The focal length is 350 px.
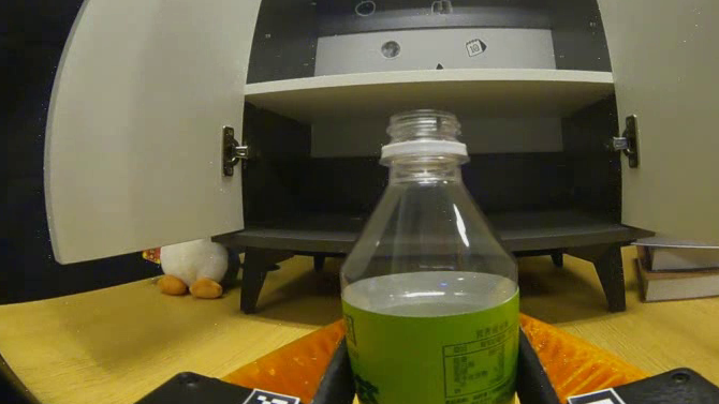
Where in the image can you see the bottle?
(429, 375)

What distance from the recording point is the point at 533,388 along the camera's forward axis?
87 millimetres

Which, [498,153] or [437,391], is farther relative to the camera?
[498,153]

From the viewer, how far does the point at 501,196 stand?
565mm

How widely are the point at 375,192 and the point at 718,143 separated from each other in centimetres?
52.4

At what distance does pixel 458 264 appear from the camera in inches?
3.86

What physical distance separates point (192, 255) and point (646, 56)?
0.66 m

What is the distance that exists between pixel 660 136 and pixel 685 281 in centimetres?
25.8

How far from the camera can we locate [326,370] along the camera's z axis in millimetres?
111

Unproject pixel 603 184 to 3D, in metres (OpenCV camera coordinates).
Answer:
(0.301, -0.018, 0.356)

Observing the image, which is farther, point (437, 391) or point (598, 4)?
point (598, 4)

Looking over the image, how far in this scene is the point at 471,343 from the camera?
3.52 inches

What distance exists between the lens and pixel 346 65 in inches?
24.62

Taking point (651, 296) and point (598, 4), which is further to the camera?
point (651, 296)

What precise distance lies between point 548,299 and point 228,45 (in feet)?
1.86

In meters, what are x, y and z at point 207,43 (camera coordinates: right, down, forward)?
(-0.169, -0.174, 0.300)

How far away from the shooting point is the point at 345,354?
122mm

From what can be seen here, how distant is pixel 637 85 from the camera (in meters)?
0.24
